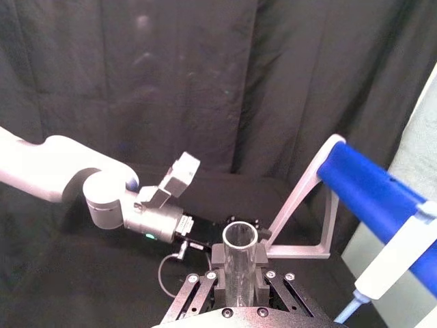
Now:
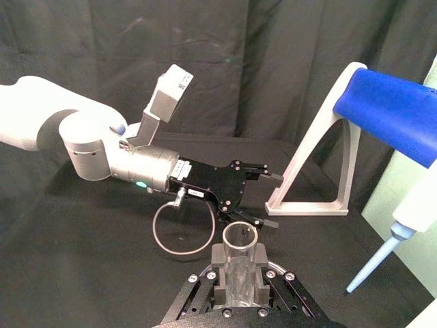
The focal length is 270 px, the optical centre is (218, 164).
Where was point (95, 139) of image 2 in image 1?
[114, 199]
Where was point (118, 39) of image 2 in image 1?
[129, 85]
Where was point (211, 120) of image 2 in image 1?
[209, 158]
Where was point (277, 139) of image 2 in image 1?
[270, 176]
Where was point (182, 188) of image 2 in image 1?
[185, 242]
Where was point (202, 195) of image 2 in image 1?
[202, 248]
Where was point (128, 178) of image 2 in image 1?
[138, 231]
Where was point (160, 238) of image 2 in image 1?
[163, 282]
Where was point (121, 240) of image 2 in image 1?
[128, 282]
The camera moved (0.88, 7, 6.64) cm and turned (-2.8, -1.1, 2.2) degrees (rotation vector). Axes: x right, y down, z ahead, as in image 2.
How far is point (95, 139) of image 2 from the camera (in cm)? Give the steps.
Match in image 1: (114, 199)
Lens distortion: small
Without the rotation = (114, 199) rotated by (2.8, 1.1, -2.2) degrees = (122, 189)
Disparity in y = 189 - 139 = 50 px
Pixels from centre = 189 - 164 = 25 px
Depth = (focal length × move down - pixels from centre × move ahead) / disparity = (270 × 7 - 25 × 6.64) / 50 = (1890 - 166) / 50 = 1724 / 50 = 34.5 cm
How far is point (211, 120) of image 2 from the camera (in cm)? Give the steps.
Match in image 1: (209, 158)
Lens distortion: small
Without the rotation = (209, 158) rotated by (2.8, 1.1, -2.2) degrees = (214, 145)
Disparity in y = 145 - 120 = 25 px
Pixels from centre = 145 - 164 = -19 px
Depth = (focal length × move down - pixels from centre × move ahead) / disparity = (270 × 7 - (-19) × 6.64) / 25 = (1890 - (-126.16)) / 25 = 2016.16 / 25 = 80.6 cm
